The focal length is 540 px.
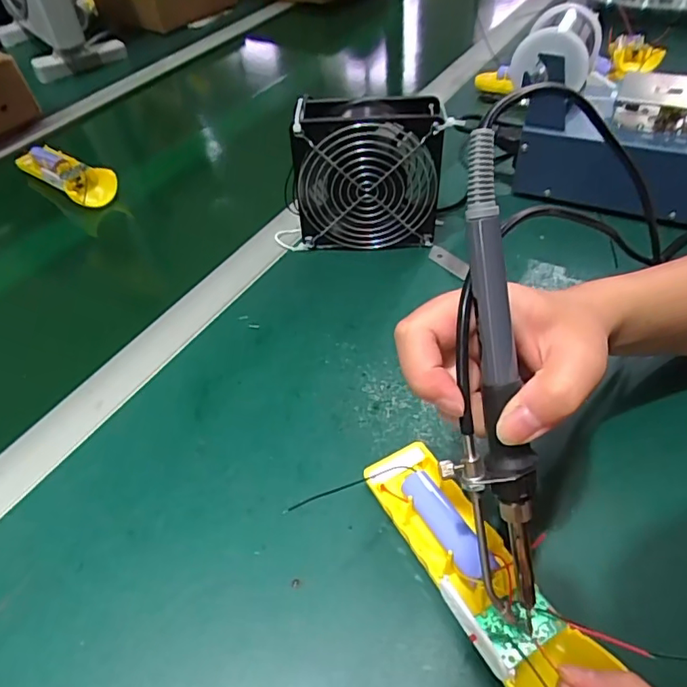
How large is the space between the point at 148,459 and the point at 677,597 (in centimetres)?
31.8

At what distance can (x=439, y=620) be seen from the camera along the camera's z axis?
0.280 metres

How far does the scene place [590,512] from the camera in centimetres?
31.6

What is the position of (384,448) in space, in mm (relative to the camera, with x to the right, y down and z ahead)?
(27, 69, 352)

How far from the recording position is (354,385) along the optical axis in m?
0.390

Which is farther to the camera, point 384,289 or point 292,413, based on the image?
point 384,289

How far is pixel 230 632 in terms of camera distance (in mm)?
283

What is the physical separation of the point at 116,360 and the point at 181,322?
59 mm

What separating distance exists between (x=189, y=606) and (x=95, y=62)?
0.877 metres

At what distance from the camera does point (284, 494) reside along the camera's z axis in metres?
0.336

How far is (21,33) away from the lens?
3.238ft

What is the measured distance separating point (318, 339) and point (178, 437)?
0.127m

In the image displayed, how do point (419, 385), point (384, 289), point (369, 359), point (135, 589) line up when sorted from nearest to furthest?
point (419, 385)
point (135, 589)
point (369, 359)
point (384, 289)

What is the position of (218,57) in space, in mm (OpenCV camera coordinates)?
(-264, -602, 1128)

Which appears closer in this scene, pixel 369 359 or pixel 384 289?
pixel 369 359

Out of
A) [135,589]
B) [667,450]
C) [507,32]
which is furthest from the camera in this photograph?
[507,32]

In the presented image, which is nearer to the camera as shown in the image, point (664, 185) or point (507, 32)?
point (664, 185)

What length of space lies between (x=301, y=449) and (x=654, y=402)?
23.9 centimetres

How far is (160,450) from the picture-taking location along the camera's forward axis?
36.0cm

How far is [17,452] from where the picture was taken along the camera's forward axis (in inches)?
14.26

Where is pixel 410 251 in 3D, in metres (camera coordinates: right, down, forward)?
(0.061, -0.083, 0.486)

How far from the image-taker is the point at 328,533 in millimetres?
317

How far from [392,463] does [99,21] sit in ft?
3.777
